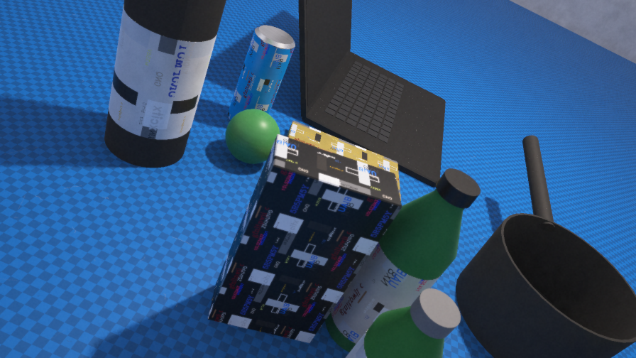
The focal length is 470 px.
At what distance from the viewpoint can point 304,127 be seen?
0.669 metres

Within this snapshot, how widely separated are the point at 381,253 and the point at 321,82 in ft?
1.503

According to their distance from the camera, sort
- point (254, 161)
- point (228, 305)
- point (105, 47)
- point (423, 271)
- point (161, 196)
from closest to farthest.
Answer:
point (423, 271), point (228, 305), point (161, 196), point (254, 161), point (105, 47)

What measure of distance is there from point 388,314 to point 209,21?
300 mm

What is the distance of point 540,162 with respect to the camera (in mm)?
649

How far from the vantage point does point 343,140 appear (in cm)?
68.4

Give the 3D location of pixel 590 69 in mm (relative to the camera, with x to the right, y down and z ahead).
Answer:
(1136, -458, 1957)

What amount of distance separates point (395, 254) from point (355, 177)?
79 millimetres

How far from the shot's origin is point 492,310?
490mm

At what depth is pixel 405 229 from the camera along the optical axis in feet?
1.183

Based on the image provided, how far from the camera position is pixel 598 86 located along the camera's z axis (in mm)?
1757

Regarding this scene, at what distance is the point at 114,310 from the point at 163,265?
61 mm

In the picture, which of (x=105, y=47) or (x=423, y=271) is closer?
(x=423, y=271)

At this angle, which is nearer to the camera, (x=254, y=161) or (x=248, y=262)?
(x=248, y=262)

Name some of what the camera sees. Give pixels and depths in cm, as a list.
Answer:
- bottle (404, 258): 36.1 cm
- box (302, 239): 34.2 cm
- can (262, 70): 58.0 cm
- ball (251, 136): 54.1 cm

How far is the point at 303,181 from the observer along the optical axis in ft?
1.014

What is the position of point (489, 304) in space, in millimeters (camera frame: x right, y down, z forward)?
(180, 132, 493)

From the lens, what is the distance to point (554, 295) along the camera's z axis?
601 mm
